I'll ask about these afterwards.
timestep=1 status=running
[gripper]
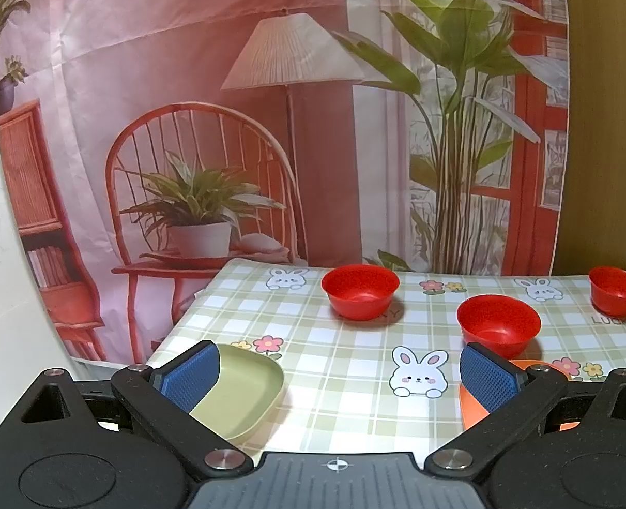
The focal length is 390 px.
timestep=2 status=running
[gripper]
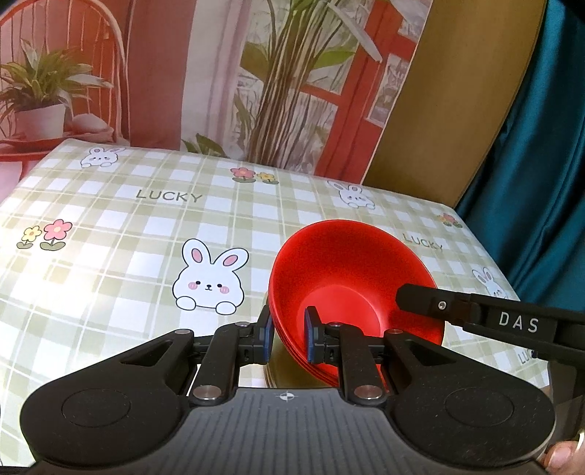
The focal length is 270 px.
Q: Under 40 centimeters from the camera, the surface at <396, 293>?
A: Yep
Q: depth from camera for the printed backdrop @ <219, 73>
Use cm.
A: About 36.2 centimeters
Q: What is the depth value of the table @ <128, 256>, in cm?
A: About 24.2 centimeters
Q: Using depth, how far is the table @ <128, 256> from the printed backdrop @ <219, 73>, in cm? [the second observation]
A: About 30.8 centimeters
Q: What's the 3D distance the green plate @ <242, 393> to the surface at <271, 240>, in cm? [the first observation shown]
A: About 35.1 centimeters
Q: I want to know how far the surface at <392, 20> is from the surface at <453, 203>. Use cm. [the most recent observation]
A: About 46.7 centimeters
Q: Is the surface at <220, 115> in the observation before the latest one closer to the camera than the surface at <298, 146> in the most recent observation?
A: Nope
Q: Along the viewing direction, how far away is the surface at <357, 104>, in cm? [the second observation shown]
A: About 42.0 centimeters
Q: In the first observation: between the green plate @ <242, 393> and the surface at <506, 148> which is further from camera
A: The surface at <506, 148>
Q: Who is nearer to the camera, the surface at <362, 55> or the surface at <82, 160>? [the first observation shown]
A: The surface at <362, 55>
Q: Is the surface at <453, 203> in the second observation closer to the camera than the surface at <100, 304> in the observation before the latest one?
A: Yep
